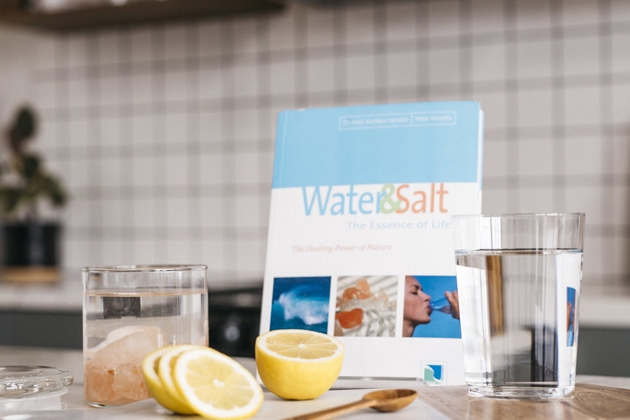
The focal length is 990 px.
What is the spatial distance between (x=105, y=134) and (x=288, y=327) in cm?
221

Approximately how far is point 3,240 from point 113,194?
36cm

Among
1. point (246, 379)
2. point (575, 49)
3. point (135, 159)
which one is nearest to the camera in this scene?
point (246, 379)

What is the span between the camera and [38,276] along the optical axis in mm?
2868

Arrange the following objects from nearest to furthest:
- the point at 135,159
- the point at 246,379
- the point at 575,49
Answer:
the point at 246,379
the point at 575,49
the point at 135,159

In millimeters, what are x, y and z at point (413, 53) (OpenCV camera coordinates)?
(261, -416, 2631)

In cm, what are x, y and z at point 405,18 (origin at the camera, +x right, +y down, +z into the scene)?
(24, -51, 264)

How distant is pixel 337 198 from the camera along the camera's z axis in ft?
3.24

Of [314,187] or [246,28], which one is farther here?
[246,28]

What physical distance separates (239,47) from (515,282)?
214cm

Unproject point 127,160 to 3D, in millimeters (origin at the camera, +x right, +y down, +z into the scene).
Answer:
(-575, -152, 3016)

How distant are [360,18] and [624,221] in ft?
2.88

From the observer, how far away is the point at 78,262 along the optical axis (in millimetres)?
3091

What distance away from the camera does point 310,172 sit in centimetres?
100

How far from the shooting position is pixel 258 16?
2817 millimetres

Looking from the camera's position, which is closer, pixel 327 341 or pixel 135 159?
pixel 327 341

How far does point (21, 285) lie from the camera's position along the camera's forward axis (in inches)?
104

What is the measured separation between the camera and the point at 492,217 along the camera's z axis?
818mm

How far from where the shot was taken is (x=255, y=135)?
2.83m

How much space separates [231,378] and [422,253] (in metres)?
0.28

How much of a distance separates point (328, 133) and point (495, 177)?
1.59 metres

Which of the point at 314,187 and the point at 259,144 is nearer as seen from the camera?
the point at 314,187

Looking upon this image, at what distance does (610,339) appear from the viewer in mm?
1858
